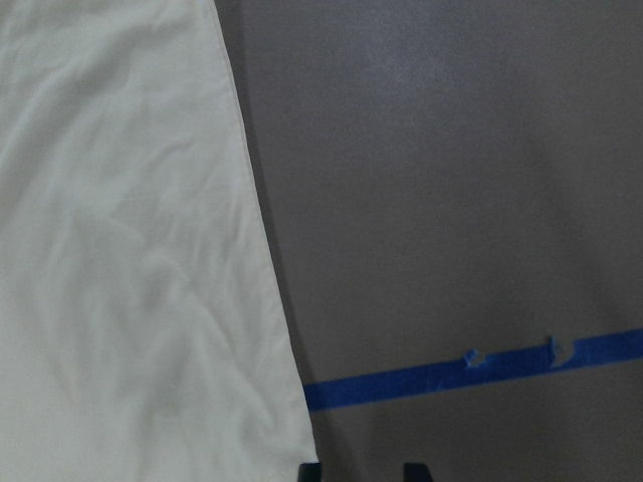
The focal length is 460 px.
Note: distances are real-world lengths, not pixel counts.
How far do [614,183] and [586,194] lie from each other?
0.012 metres

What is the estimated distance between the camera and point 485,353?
17.3cm

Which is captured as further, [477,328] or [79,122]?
[79,122]

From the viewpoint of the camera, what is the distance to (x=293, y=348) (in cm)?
17.9

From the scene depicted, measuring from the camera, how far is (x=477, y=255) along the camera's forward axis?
18.1 centimetres

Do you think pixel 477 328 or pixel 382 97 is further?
pixel 382 97

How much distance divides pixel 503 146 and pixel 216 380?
0.481ft

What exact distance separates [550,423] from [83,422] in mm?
174

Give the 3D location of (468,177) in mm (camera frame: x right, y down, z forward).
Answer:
(59, -25, 187)

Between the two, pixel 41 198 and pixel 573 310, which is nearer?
pixel 573 310

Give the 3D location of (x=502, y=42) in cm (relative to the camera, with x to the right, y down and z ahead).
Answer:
(7.7, -8.4, 19.8)

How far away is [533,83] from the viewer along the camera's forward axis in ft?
0.633

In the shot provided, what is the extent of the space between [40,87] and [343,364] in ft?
0.592

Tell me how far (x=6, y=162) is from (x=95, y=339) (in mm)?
90

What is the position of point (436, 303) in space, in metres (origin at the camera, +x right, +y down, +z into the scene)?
(0.044, 0.025, 0.178)

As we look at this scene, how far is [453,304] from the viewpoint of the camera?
17.8cm

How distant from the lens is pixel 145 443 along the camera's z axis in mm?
174

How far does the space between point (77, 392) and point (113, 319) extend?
0.030 metres

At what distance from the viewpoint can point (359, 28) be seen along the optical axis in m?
0.205

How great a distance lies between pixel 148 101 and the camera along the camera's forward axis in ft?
0.666

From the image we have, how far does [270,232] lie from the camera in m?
0.190
